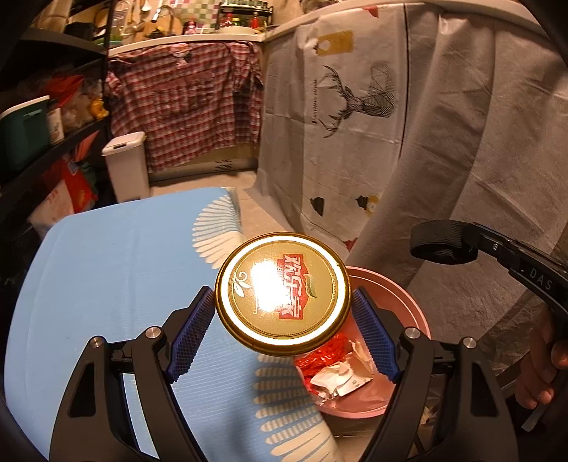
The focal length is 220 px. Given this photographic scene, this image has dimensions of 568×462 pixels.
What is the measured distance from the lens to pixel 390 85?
0.313 meters

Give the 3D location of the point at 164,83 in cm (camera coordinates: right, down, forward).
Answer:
(-57.5, -71.0, 75.2)

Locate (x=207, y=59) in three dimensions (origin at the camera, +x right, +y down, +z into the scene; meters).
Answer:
(-0.376, -0.836, 0.769)

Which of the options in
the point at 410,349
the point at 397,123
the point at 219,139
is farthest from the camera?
the point at 219,139

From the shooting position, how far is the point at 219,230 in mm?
352

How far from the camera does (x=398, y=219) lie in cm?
34.1

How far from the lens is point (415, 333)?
0.068 m

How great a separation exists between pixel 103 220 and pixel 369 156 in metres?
0.578

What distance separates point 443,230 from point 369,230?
23.8 centimetres

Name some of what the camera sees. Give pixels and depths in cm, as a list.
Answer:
- round gold jar lid (283, 291): 11.4 cm
- pink bin (408, 302): 31.2 cm
- blue table (107, 284): 23.0 cm

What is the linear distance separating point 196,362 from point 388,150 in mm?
467

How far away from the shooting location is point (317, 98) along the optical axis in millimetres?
470

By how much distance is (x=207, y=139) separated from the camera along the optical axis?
3.374 feet

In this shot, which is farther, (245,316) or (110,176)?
(110,176)

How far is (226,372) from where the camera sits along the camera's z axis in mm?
180

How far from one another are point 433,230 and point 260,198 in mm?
931

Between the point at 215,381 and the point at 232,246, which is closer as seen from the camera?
the point at 215,381

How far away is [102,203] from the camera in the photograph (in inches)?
29.35
